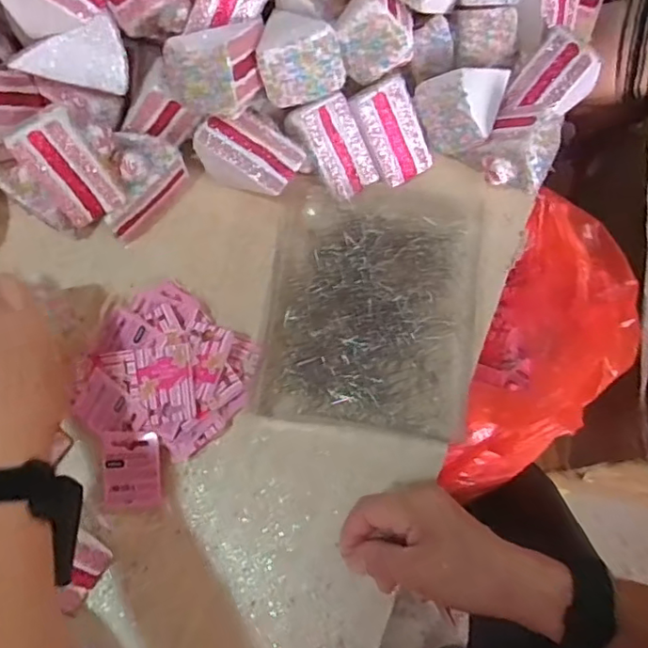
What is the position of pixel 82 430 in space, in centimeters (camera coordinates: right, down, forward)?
(-20.3, 8.9, 49.0)

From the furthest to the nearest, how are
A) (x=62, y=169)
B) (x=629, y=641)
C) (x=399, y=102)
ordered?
(x=399, y=102) > (x=62, y=169) > (x=629, y=641)

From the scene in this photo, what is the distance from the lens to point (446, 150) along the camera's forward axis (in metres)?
0.547

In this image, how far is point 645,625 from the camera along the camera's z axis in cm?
36.0

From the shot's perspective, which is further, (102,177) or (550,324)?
(550,324)

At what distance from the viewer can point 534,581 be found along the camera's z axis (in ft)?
1.182

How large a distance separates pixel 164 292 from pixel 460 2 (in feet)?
1.276

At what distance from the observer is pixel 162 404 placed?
475mm

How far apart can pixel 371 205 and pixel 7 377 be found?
0.336 m

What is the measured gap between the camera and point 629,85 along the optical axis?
96.2 cm

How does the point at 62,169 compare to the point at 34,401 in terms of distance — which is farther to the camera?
the point at 62,169

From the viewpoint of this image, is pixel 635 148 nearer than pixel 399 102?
No

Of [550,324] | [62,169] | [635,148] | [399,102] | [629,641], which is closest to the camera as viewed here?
[629,641]

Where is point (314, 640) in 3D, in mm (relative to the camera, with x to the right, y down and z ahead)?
(-7, 242, 452)

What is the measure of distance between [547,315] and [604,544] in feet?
2.945

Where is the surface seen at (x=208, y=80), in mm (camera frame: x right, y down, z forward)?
(-89, -188, 439)

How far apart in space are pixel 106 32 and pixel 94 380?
0.951 feet

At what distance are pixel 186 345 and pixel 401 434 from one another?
7.61 inches

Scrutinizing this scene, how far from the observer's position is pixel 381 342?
0.508m

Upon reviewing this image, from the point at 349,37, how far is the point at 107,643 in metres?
0.520

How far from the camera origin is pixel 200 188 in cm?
56.4

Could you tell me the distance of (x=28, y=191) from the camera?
1.632 feet

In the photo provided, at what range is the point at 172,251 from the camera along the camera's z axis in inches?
21.60
